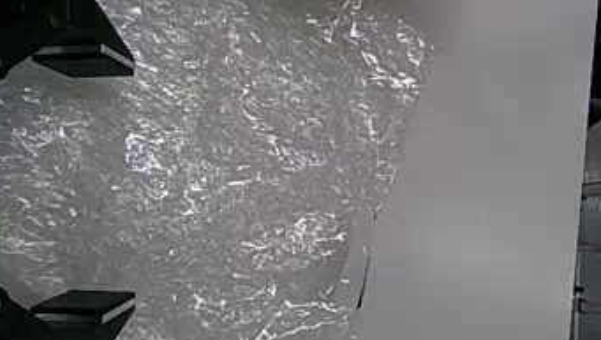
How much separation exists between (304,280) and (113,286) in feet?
0.295

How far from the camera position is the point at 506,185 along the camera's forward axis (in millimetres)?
308

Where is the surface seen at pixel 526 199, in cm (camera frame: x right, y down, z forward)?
(19.2, 2.6, 32.0)

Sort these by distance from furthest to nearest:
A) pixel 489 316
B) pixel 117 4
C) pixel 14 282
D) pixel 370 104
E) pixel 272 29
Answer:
pixel 489 316, pixel 370 104, pixel 272 29, pixel 117 4, pixel 14 282

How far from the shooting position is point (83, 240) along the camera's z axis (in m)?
0.149

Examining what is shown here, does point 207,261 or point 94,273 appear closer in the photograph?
point 94,273

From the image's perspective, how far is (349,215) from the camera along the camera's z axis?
0.716ft

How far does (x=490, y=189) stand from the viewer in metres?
0.297

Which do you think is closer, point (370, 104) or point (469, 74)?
point (370, 104)

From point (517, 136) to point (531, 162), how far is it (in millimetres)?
29

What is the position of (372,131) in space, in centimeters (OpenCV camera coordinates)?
(4.4, -2.3, 23.3)

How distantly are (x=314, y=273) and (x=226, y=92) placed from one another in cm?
10.3

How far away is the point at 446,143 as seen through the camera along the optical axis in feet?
0.901

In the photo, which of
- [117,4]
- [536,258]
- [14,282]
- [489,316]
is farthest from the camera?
[536,258]

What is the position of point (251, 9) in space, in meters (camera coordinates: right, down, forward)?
(-0.025, -0.082, 0.198)

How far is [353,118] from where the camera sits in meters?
0.227

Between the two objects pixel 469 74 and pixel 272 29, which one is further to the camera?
pixel 469 74

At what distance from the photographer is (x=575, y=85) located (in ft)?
1.278

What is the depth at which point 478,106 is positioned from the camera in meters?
0.301

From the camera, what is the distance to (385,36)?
0.813 ft

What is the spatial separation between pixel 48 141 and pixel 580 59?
482mm

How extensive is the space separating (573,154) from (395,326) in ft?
0.903
